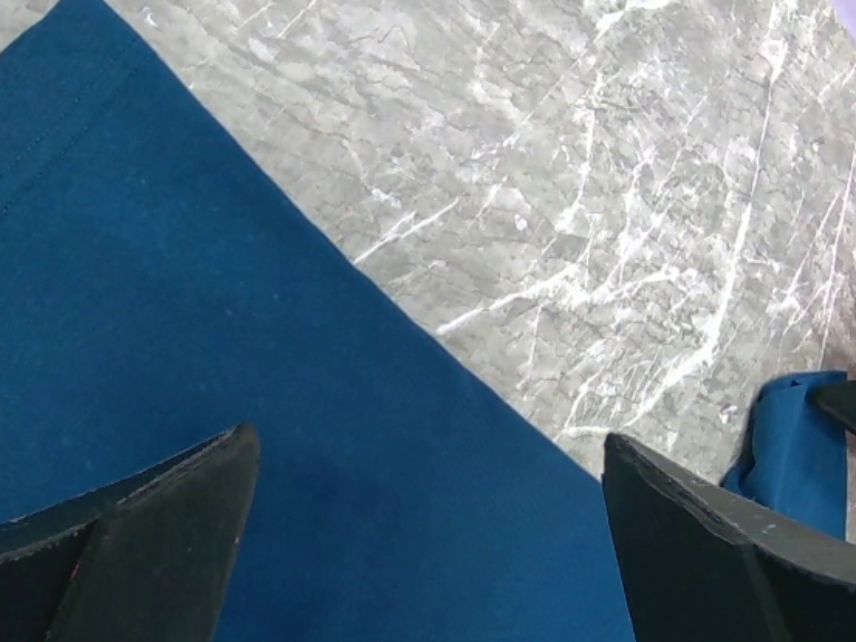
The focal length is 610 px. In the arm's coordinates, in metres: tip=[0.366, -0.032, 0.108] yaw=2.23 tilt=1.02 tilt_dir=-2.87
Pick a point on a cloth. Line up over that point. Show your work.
Cloth: at (152, 302)
Where the gripper would land: (308, 423)
Gap right in the image ≈ -0.054 m
Gap up in the image ≈ 0.042 m
Image right, in the arm's axes = (cos(yaw), sin(yaw)) = (cos(2.23), sin(2.23)) = (-0.612, 0.790)
Image up, in the arm's axes = (-sin(yaw), cos(yaw)) = (-0.790, -0.612)
Move = gap right * image right + gap up * image up = -0.054 * (-0.612, 0.790) + 0.042 * (-0.790, -0.612) = (0.000, -0.068) m
Target = tip + move = (0.366, -0.032) + (0.000, -0.068) = (0.366, -0.100) m
Distance to move = sqrt(0.000^2 + (-0.068)^2) = 0.068 m
Lined up to begin with (within 0.02 m)? 0.068 >= 0.02, so no
